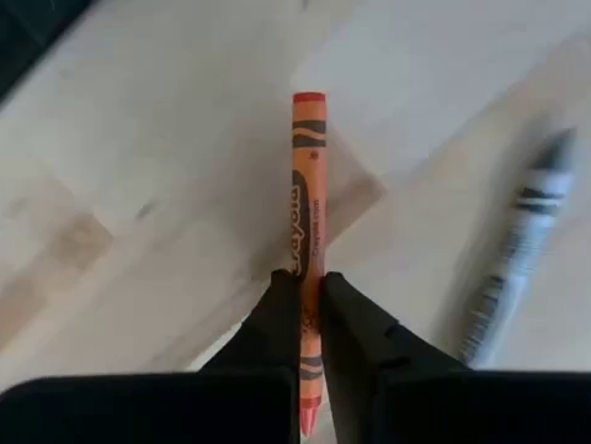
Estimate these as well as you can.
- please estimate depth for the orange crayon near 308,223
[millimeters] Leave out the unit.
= 100
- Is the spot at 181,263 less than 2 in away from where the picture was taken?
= No
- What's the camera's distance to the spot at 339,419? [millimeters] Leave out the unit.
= 80
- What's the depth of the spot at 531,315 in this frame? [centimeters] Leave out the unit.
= 12.3
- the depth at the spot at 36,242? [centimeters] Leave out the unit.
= 11.8
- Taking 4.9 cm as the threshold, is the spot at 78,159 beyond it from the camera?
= Yes
